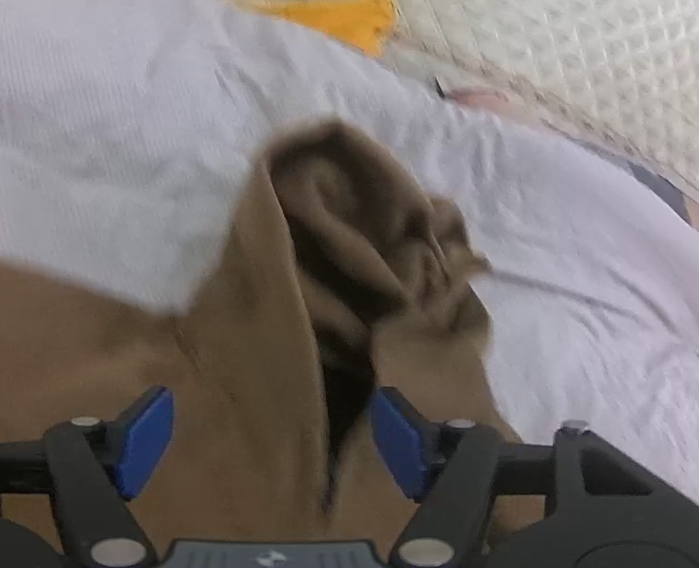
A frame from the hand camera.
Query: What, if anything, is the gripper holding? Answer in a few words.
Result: Nothing
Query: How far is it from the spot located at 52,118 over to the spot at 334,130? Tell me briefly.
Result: approx 0.344 meters
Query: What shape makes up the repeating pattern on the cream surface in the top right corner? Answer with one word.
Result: Diamonds
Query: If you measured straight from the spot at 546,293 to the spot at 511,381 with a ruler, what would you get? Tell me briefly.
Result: Looks like 0.167 meters.
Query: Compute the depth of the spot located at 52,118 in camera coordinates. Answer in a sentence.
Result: Its depth is about 0.509 meters.
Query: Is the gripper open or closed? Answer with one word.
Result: Open
